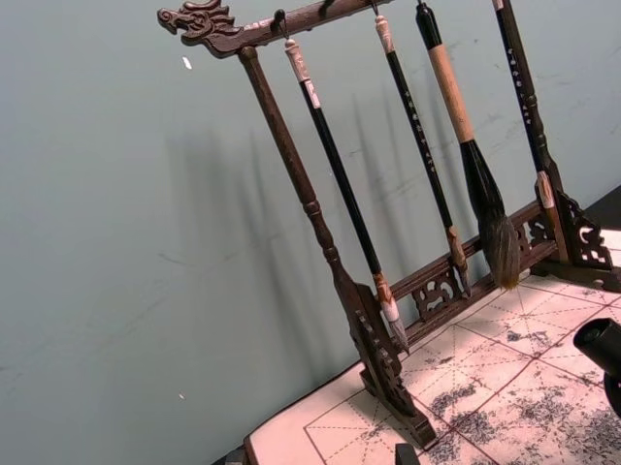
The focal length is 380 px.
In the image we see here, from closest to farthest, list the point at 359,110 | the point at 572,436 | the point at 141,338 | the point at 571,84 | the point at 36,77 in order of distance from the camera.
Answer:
the point at 572,436
the point at 36,77
the point at 141,338
the point at 359,110
the point at 571,84

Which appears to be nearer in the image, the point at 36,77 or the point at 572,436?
the point at 572,436

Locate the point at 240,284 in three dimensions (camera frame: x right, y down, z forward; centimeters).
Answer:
(-7.2, 5.7, 38.1)

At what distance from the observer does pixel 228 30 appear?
0.254 m

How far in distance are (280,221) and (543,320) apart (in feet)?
0.800

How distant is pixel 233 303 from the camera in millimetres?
382

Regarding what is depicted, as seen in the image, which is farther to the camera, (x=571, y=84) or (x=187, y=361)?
(x=571, y=84)

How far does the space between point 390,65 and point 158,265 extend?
0.268 m

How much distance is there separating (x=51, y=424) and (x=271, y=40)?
380 mm

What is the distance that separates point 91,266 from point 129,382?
0.117m

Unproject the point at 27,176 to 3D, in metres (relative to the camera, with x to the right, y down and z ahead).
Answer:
(-0.231, -0.041, 0.307)

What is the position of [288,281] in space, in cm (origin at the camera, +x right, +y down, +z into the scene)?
(-2.4, 5.7, 39.7)

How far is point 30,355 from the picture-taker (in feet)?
1.076

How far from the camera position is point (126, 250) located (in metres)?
0.341

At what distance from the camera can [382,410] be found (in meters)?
0.285

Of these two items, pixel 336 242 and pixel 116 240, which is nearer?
pixel 116 240

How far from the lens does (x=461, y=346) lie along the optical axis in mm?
304

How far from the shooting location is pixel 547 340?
0.925 ft

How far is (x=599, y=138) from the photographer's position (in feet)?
1.694

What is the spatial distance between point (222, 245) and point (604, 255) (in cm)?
33.7

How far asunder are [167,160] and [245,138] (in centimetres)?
7.3

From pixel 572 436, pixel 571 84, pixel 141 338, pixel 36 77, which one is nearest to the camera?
pixel 572 436

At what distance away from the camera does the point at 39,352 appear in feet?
1.082
